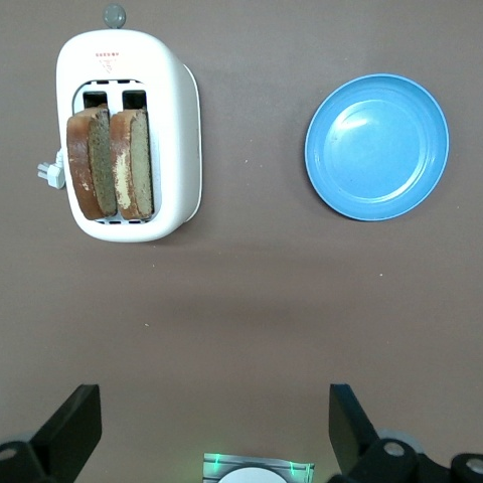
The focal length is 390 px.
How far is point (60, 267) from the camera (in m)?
0.615
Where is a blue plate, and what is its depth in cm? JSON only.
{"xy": [376, 145], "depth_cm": 55.1}
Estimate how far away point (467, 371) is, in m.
0.635
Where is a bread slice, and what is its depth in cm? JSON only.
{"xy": [89, 126], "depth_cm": 35.1}
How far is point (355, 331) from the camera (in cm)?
62.5
